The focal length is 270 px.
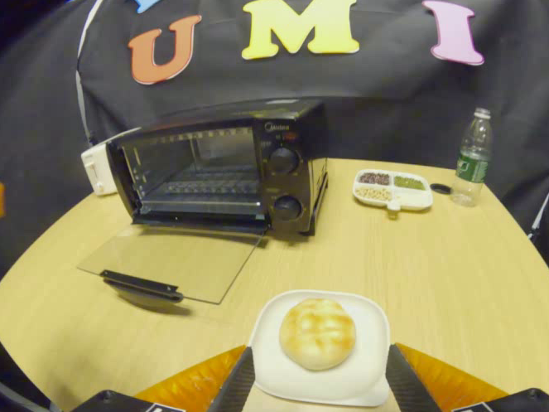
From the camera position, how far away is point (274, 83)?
2.387ft

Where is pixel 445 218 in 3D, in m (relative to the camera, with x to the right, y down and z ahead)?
(0.294, 0.014, 0.392)

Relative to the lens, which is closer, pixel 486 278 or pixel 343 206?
pixel 486 278

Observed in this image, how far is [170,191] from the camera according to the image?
0.501 metres

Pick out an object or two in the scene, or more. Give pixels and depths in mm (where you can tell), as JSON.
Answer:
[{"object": "wooden table", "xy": [448, 275], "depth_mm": 276}, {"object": "divided snack dish", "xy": [392, 189], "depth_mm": 475}, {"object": "dark handle", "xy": [144, 286], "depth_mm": 281}, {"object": "electric oven", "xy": [220, 168], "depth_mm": 585}, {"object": "white plate", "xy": [357, 385], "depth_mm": 176}, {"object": "water bottle", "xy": [473, 156]}]

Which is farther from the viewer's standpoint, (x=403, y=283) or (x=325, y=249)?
(x=325, y=249)

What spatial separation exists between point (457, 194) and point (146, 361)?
0.587 metres

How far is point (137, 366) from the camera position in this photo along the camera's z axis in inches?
8.65

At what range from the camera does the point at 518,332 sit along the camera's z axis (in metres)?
0.166

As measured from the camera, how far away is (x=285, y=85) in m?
0.722

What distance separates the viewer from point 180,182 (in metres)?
0.522

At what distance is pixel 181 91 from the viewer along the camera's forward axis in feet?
2.610

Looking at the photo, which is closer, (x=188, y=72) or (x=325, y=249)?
(x=325, y=249)

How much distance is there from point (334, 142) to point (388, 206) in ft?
1.288

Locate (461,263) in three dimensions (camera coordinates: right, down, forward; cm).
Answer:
(25.5, 8.0, 29.0)

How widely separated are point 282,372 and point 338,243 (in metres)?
0.224

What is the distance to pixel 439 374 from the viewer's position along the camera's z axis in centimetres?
7.9

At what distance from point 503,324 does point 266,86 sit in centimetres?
83.8
